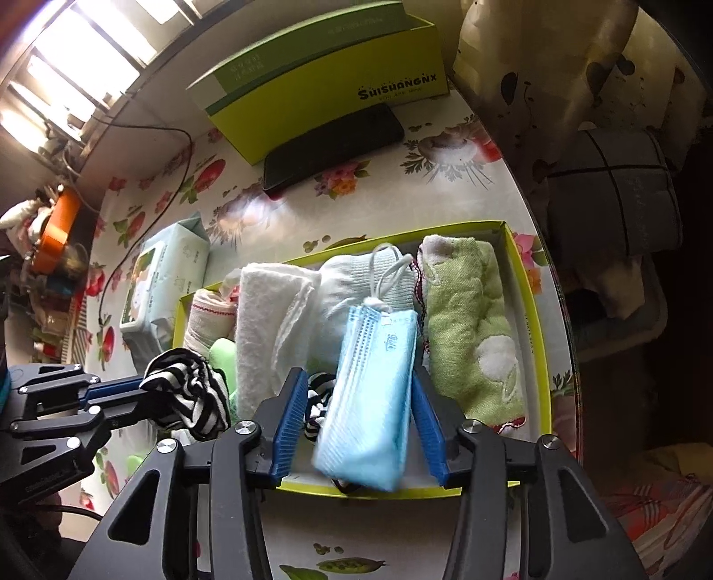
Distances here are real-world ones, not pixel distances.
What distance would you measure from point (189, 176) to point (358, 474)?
1.693 ft

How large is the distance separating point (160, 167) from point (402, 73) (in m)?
0.56

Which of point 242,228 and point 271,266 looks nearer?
point 271,266

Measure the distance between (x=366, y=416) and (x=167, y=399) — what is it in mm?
113

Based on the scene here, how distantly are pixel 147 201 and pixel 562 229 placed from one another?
2.644 feet

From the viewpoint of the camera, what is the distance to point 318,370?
0.537 ft

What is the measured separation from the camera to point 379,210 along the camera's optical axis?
222mm

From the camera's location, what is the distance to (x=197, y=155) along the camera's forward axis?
41.5cm

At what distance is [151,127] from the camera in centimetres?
35.1

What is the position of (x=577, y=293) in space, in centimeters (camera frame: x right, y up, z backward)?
(40.8, 1.7, -38.5)

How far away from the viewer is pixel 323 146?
26.4 centimetres

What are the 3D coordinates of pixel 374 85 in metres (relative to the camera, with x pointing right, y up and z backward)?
(0.020, 0.245, -0.237)

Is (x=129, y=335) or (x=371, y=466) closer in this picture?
(x=371, y=466)

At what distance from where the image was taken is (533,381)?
0.412 feet

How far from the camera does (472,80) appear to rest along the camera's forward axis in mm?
226

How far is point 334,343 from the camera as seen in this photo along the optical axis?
0.16 metres

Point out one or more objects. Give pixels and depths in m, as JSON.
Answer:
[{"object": "black phone", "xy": [334, 147], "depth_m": 0.256}, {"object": "folded green towel", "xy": [473, 330], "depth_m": 0.125}, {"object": "pale ribbed cloth", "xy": [357, 277], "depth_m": 0.162}, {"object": "taller green box", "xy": [339, 80], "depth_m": 0.227}, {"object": "white towel", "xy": [268, 330], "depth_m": 0.156}, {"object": "shallow yellow-green tray", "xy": [537, 330], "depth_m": 0.124}]

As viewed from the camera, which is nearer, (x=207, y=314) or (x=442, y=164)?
(x=207, y=314)
